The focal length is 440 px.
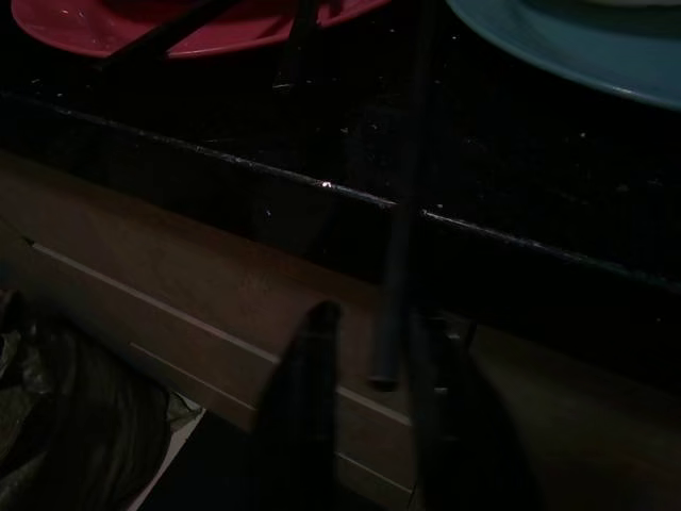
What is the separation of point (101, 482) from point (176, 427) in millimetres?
171

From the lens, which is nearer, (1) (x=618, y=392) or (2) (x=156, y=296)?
(1) (x=618, y=392)

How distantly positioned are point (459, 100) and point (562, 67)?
4.1cm

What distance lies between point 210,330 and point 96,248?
4.81 inches

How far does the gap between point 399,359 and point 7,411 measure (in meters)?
0.665

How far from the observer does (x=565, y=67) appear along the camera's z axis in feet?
0.366

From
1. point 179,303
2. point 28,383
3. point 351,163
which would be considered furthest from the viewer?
point 28,383

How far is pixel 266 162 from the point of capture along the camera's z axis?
14.8 cm

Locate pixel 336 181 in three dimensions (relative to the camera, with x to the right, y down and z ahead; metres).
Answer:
(-0.002, -0.024, 0.139)

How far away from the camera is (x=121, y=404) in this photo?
794 millimetres

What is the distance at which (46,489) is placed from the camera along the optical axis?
609 mm

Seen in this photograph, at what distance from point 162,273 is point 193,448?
0.646 m

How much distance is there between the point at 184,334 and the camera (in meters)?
0.466

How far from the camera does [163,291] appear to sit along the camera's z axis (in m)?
0.378

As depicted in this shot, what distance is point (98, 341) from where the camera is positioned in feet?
2.570

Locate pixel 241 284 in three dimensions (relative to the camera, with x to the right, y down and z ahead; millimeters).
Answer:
(-67, 19, 284)

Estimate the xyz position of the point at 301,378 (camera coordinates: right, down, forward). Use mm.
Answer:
(-8, 23, 80)

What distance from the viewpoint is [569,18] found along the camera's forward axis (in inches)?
6.17

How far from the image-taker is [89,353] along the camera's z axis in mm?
749

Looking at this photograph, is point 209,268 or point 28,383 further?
point 28,383

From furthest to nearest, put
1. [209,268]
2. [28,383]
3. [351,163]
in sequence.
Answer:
[28,383] → [209,268] → [351,163]

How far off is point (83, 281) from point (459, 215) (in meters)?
0.501
